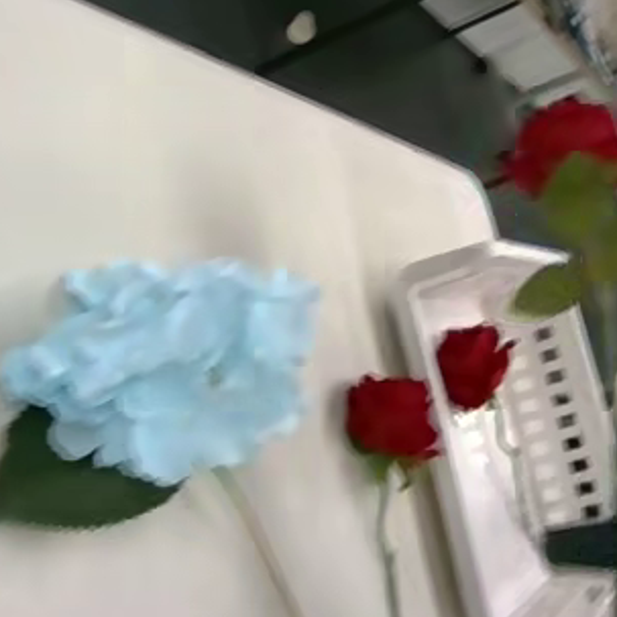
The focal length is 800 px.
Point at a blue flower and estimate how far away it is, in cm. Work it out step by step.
Pixel: (159, 375)
Edge pixels: (14, 348), (299, 385)
Size in the image = √((299 − 14)² + (385 − 348)²) = 287 px
Physical size ≈ 14.6 cm
Depth = focal length × physical size / size in the image = 800 × 14.6 / 287 = 40.7 cm
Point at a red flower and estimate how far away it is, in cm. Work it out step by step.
Pixel: (469, 367)
Edge pixels: (440, 366), (506, 366)
Size in the image = 506 − 440 = 66 px
Physical size ≈ 6.1 cm
Depth = focal length × physical size / size in the image = 800 × 6.1 / 66 = 73.9 cm
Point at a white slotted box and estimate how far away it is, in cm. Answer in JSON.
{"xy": [550, 400], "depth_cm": 91.2}
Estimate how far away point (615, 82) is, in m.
3.029
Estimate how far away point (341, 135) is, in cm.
81.0
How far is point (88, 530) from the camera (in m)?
0.409
